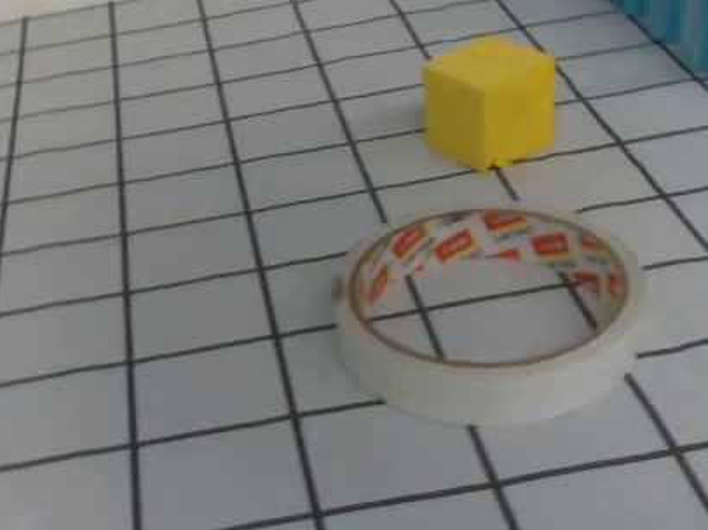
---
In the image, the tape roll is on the right.
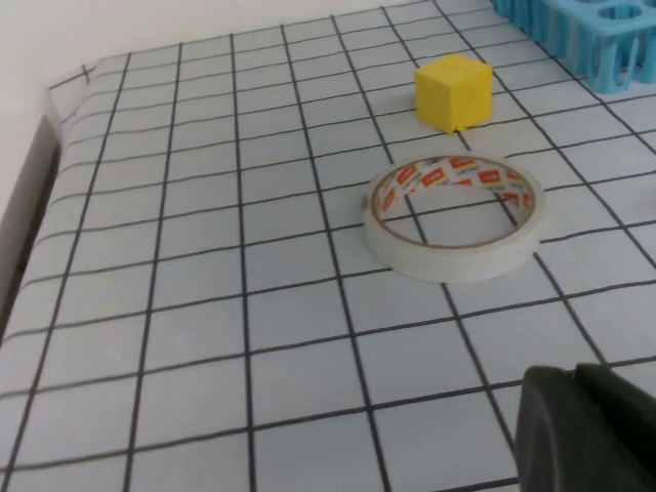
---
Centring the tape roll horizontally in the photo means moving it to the left.
